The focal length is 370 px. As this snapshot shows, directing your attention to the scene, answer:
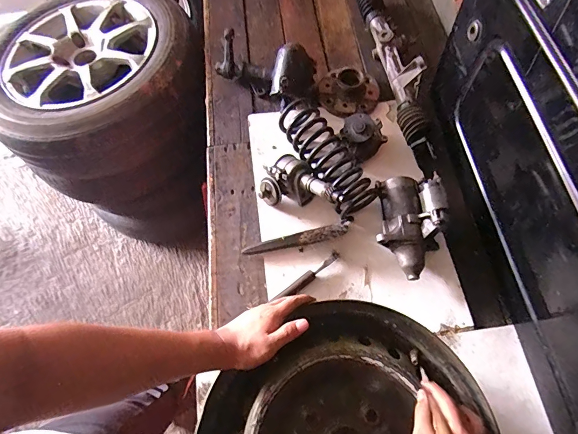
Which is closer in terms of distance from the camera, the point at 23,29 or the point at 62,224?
the point at 23,29

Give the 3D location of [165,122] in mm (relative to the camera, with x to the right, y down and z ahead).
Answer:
(-304, -232, 920)

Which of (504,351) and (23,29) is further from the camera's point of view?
(23,29)

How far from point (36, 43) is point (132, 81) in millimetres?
360

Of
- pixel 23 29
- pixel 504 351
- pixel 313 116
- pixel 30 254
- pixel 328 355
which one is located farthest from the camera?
pixel 30 254

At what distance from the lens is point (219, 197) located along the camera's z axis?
2.580ft

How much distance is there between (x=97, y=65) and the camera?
94.1 cm

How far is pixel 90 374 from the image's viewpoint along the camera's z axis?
0.354 metres

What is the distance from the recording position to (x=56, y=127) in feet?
2.788

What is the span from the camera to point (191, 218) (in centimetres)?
132.2

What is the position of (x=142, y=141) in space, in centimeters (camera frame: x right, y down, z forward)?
(-36.0, -18.6, 92.0)

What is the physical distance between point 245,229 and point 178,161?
15.81 inches

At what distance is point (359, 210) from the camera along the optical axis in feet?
2.500

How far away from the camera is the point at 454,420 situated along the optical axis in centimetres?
42.0

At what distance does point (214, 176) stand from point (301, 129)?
0.691 ft

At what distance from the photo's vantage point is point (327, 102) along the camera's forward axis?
2.802 feet

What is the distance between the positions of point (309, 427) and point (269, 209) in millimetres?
394

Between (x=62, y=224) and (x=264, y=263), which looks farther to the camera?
(x=62, y=224)

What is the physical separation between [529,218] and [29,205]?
169.3 cm

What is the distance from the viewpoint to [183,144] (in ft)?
3.285

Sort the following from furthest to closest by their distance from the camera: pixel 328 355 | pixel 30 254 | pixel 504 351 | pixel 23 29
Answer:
pixel 30 254 > pixel 23 29 > pixel 504 351 > pixel 328 355

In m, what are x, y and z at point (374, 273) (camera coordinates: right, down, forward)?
(0.164, 0.109, 0.721)

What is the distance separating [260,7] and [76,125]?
22.30 inches
